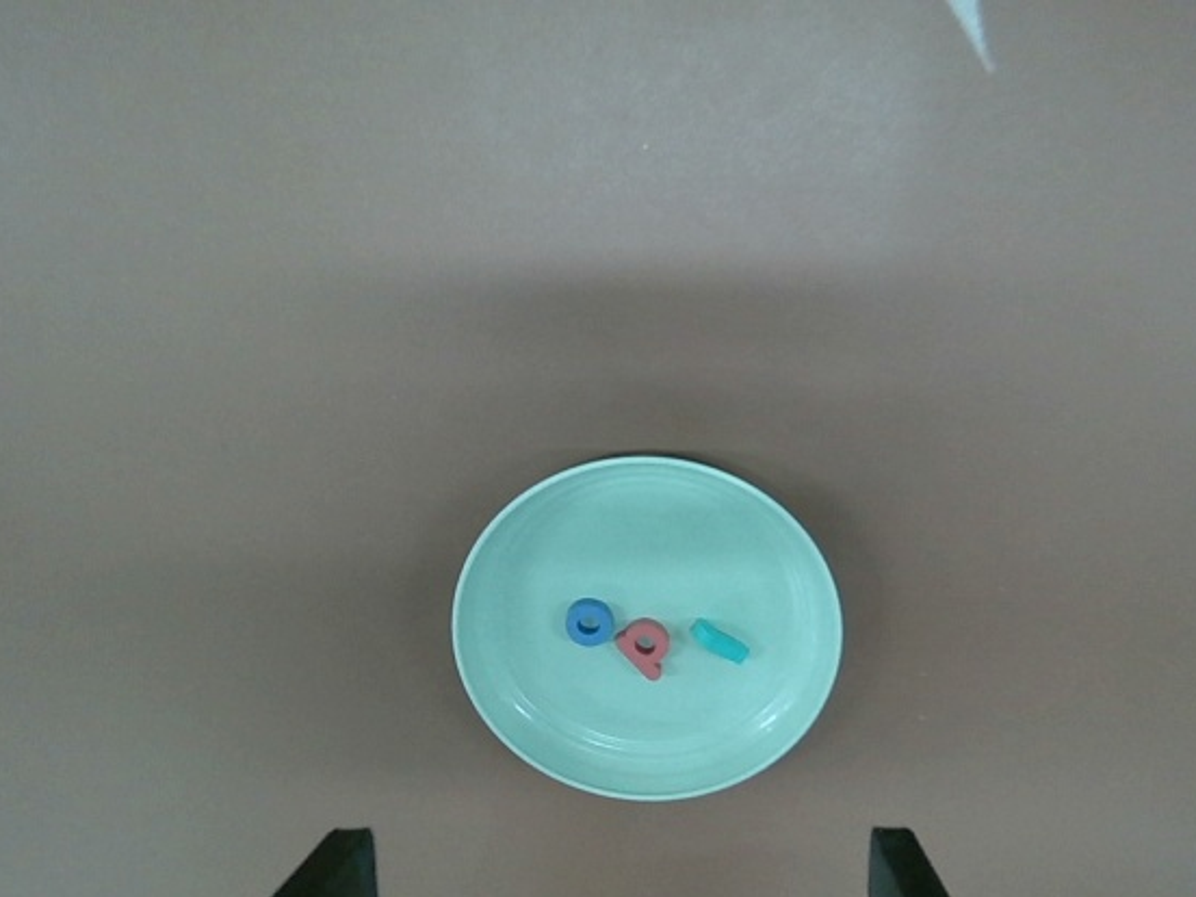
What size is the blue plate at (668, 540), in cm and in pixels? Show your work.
Real size ≈ 19.6 cm
Edges: (453, 628), (841, 628)
Apparent size = 841 - 453 = 388 px
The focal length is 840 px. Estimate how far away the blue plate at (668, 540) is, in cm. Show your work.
Depth = focal length × real size / apparent size = 840 × 19.6 / 388 = 42.4 cm
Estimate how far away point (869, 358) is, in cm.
40.0
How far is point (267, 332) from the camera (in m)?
0.40
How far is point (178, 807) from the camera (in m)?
0.50
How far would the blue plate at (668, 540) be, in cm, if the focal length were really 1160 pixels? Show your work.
Depth = focal length × real size / apparent size = 1160 × 19.6 / 388 = 58.6 cm
